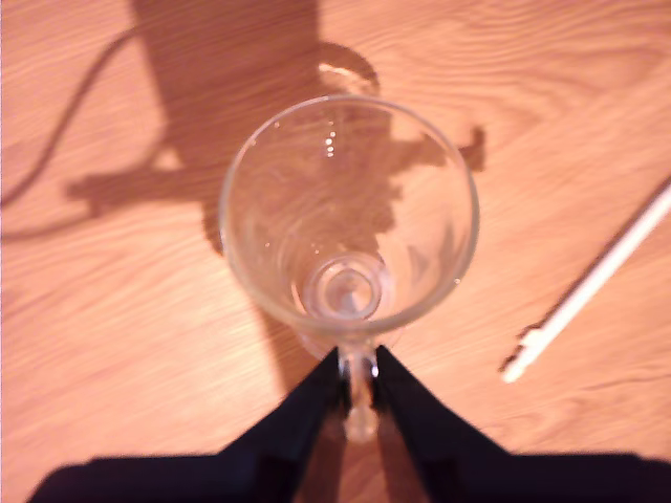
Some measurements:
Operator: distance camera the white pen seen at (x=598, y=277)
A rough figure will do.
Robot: Approx. 0.25 metres
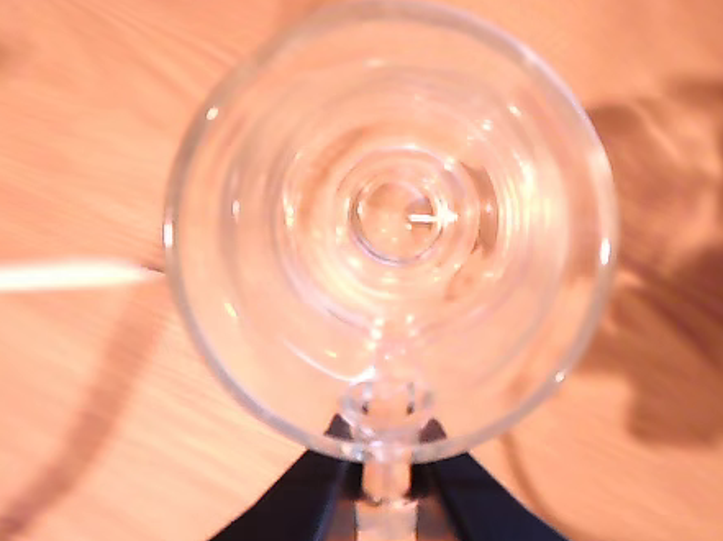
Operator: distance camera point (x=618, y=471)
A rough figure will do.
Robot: Approx. 0.27 metres
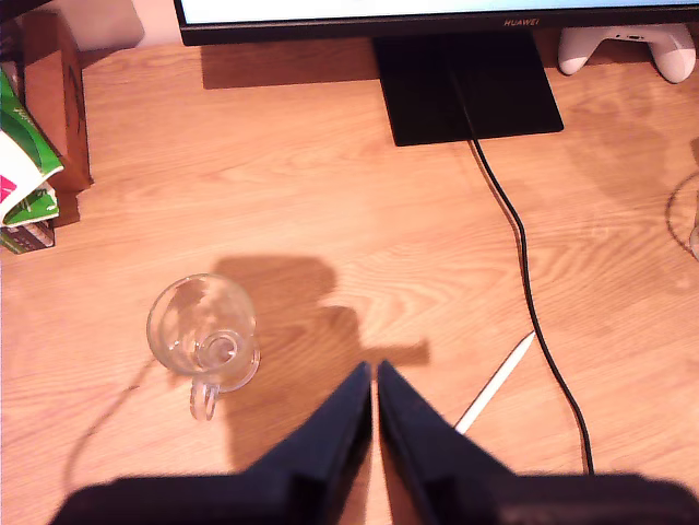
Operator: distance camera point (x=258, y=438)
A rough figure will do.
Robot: Approx. 0.38 metres
